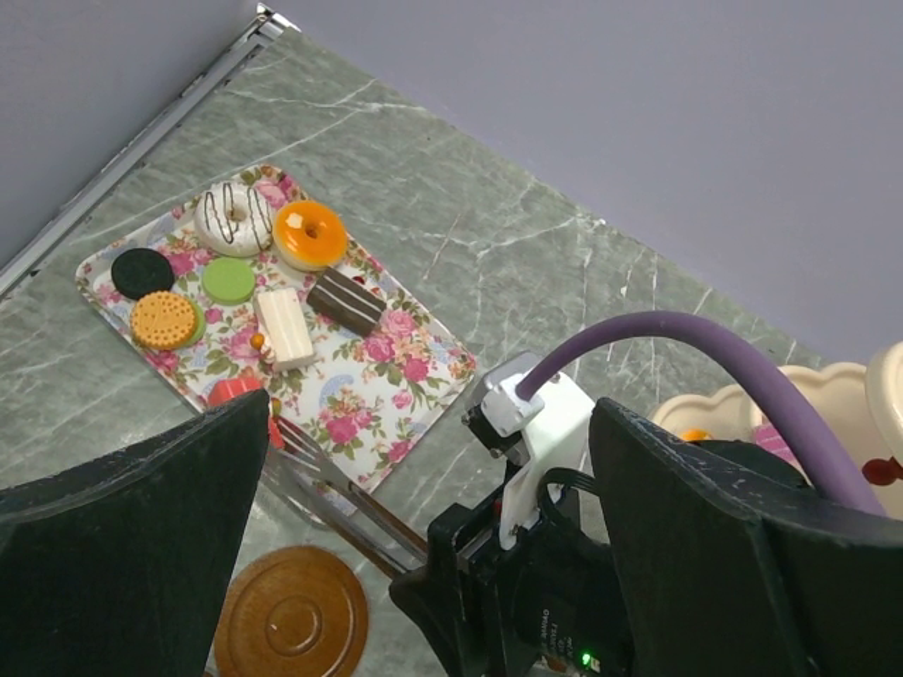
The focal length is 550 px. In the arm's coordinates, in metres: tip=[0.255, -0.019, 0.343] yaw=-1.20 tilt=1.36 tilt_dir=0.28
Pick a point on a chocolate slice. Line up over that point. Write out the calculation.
Chocolate slice: pixel (336, 296)
Spot straight below the gripper: (271, 540)
Gap right in the image ≈ 0.021 m
Gap up in the image ≈ 0.205 m
Image right, in the arm's axes = (cos(yaw), sin(yaw)) = (cos(-1.20), sin(-1.20)) = (0.362, -0.932)
Image up, in the arm's axes = (-sin(yaw), cos(yaw)) = (0.932, 0.362)
Move = gap right × image right + gap up × image up = 0.021 × (0.362, -0.932) + 0.205 × (0.932, 0.362) = (0.199, 0.055) m
New position = tip + move = (0.255, -0.019) + (0.199, 0.055) = (0.454, 0.036) m
Distance to move = √(0.199² + 0.055²) = 0.206 m
Already lined up (within 0.02 m)? 0.206 ≥ 0.02, so no
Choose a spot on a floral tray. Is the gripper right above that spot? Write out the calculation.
Floral tray: pixel (374, 391)
Spot straight below the gripper: (271, 540)
Gap right in the image ≈ 0.069 m
Gap up in the image ≈ 0.132 m
Image right, in the arm's axes = (cos(yaw), sin(yaw)) = (cos(-1.20), sin(-1.20)) = (0.362, -0.932)
Image up, in the arm's axes = (-sin(yaw), cos(yaw)) = (0.932, 0.362)
Move = gap right × image right + gap up × image up = 0.069 × (0.362, -0.932) + 0.132 × (0.932, 0.362) = (0.148, -0.017) m
New position = tip + move = (0.255, -0.019) + (0.148, -0.017) = (0.403, -0.036) m
Distance to move = √(0.148² + (-0.017)²) = 0.149 m
Lined up (within 0.02 m)? 0.149 ≥ 0.02, so no
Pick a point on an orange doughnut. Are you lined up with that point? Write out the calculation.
Orange doughnut: pixel (308, 232)
Spot straight below the gripper: (271, 540)
Gap right in the image ≈ -0.012 m, ignoring height (the point only appears right of the landing spot because of the viewpoint)
Gap up in the image ≈ 0.267 m
Image right, in the arm's axes = (cos(yaw), sin(yaw)) = (cos(-1.20), sin(-1.20)) = (0.362, -0.932)
Image up, in the arm's axes = (-sin(yaw), cos(yaw)) = (0.932, 0.362)
Move = gap right × image right + gap up × image up = -0.012 × (0.362, -0.932) + 0.267 × (0.932, 0.362) = (0.245, 0.108) m
New position = tip + move = (0.255, -0.019) + (0.245, 0.108) = (0.500, 0.089) m
Distance to move = √(0.245² + 0.108²) = 0.268 m
Lined up (within 0.02 m)? 0.268 ≥ 0.02, so no
